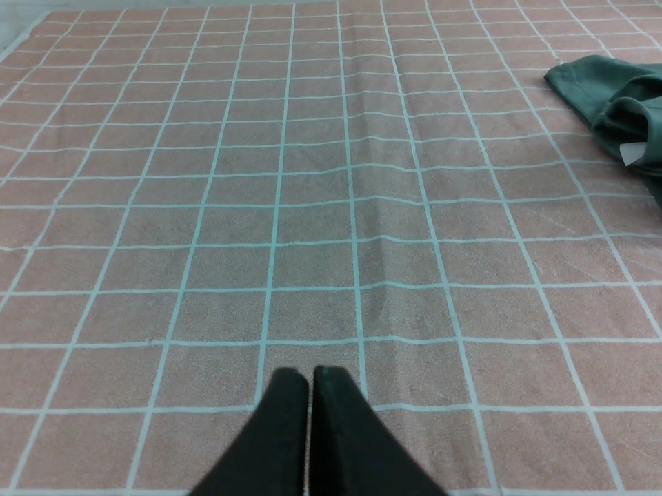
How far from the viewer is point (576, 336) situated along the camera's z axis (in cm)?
31.6

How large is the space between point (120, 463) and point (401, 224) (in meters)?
0.213

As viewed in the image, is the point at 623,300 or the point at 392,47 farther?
the point at 392,47

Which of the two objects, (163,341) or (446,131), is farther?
(446,131)

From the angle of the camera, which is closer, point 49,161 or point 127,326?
point 127,326

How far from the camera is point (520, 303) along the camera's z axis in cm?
33.3

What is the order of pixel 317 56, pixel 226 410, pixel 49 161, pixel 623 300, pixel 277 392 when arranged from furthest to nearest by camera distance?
1. pixel 317 56
2. pixel 49 161
3. pixel 623 300
4. pixel 226 410
5. pixel 277 392

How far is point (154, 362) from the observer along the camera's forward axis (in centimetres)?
30.1

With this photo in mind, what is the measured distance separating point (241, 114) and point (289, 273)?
0.205 m

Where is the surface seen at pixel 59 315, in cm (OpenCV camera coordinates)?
(-14.5, 3.6, 32.6)

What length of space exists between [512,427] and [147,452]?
156 mm

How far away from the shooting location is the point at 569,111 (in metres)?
0.501

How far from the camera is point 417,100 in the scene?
524 millimetres

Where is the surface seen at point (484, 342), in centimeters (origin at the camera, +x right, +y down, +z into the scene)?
(7.6, 4.7, 31.2)

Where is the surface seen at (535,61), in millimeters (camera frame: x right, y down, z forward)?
(185, -170, 582)

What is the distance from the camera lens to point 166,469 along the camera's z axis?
256 mm

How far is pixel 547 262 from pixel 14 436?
288 mm

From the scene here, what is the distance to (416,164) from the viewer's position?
44.5 cm

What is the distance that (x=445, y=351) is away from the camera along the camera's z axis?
1.006 feet

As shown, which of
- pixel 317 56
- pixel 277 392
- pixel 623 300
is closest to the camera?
pixel 277 392

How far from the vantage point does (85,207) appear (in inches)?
15.91

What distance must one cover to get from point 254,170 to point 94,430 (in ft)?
0.734

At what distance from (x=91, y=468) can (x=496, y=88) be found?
1.426 feet
